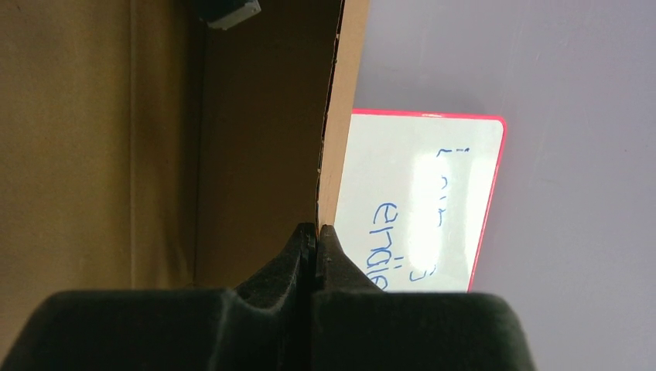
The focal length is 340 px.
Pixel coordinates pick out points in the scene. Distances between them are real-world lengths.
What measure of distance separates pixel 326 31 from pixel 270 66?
32 mm

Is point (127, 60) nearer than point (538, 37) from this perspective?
Yes

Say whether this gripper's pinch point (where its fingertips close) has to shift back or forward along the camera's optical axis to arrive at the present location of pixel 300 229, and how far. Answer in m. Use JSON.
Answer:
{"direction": "back", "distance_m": 0.018}

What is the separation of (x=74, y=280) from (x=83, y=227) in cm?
2.2

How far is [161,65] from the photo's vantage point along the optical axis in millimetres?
152

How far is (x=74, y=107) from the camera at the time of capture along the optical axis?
11.9 cm

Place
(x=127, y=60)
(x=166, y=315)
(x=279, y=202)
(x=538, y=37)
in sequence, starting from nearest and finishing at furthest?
(x=166, y=315) → (x=127, y=60) → (x=279, y=202) → (x=538, y=37)

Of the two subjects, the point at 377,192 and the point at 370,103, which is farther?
the point at 370,103

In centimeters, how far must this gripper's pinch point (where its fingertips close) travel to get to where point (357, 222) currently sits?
27.5

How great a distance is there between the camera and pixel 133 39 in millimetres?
137

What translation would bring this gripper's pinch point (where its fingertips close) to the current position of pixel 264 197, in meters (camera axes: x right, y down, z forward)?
(-0.028, -0.014, 0.023)

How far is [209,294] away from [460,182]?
0.49 meters

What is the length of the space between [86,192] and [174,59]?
0.237 feet

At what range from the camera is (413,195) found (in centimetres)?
44.8

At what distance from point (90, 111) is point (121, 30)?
3.5 cm

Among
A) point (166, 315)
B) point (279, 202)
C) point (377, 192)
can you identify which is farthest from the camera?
point (377, 192)

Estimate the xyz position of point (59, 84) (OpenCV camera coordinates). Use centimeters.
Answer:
(-9.2, -3.5, 11.3)

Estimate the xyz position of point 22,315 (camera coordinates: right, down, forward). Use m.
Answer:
(-0.116, 0.048, 0.125)

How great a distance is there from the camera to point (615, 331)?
53.4cm

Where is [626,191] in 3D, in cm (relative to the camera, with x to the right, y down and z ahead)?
(42.6, 0.5, 47.6)

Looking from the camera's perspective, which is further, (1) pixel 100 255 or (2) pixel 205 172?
(2) pixel 205 172

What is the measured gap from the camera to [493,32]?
473 mm

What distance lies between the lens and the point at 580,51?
449 mm

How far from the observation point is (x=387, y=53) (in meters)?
0.52

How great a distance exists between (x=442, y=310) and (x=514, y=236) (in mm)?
600

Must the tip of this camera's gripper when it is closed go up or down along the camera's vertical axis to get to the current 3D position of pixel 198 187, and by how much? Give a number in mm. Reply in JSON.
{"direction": "up", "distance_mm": 19}

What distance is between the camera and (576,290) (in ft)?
1.77
